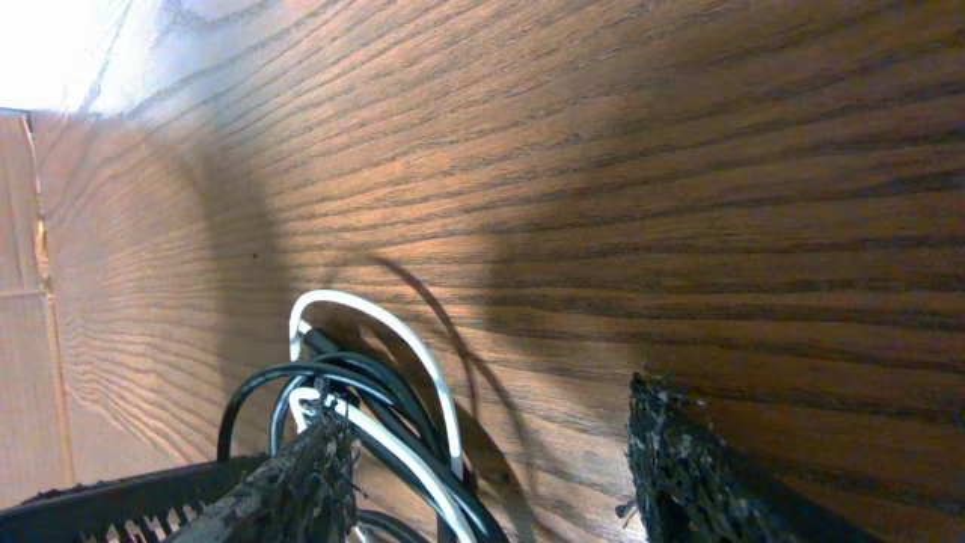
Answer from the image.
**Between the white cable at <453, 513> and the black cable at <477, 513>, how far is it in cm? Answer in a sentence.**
My estimate is 0.6 cm.

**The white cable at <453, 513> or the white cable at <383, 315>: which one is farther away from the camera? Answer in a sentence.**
The white cable at <383, 315> is further.

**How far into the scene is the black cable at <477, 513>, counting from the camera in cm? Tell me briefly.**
11.8 cm from the camera.

